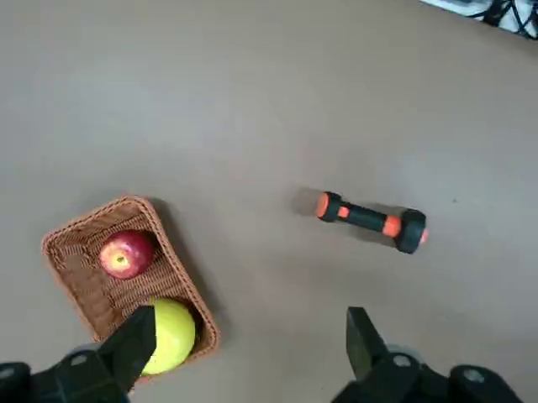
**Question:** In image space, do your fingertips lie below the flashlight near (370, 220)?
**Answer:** yes

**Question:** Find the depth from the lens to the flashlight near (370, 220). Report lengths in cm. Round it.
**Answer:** 52

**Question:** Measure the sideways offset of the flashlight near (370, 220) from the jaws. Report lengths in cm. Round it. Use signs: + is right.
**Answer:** +16

